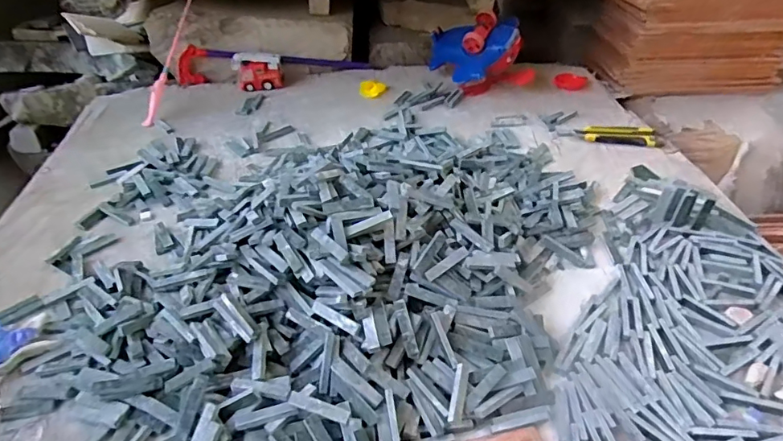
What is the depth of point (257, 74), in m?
1.040
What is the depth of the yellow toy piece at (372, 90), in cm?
105.8
